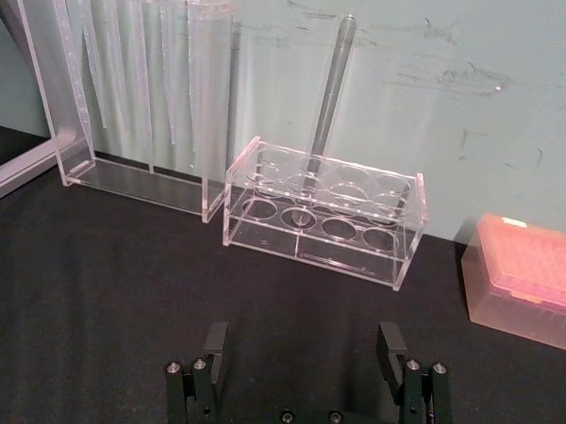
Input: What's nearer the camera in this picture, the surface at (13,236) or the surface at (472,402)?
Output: surface at (472,402)
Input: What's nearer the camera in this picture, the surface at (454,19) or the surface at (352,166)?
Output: surface at (454,19)
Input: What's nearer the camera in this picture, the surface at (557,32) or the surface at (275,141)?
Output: surface at (557,32)
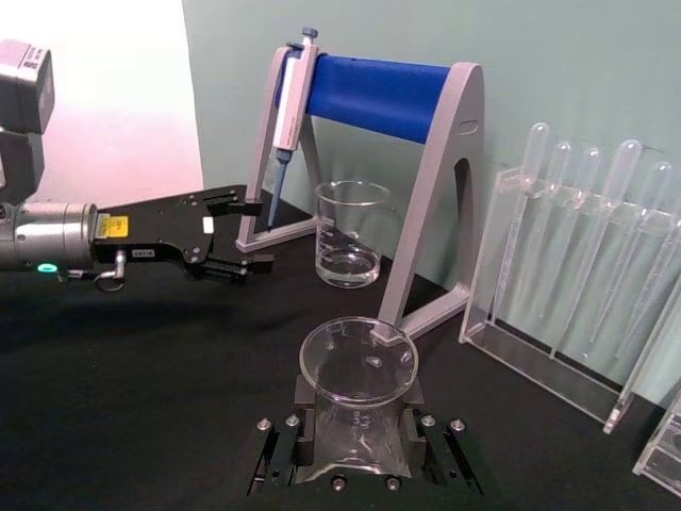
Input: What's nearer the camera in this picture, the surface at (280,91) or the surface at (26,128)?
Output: surface at (26,128)
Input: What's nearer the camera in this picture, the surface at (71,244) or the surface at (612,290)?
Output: surface at (71,244)
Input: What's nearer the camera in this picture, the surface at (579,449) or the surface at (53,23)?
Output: surface at (579,449)
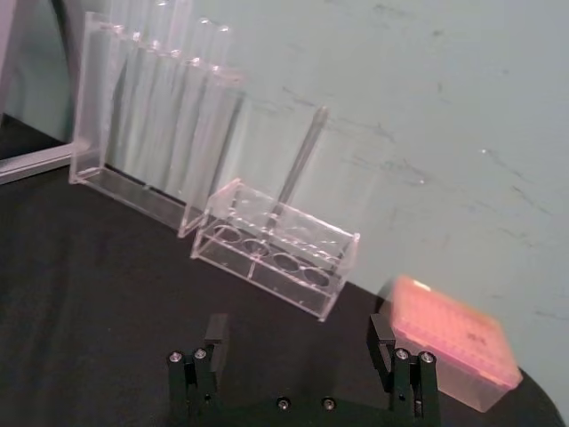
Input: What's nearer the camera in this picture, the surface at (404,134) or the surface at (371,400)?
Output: surface at (371,400)
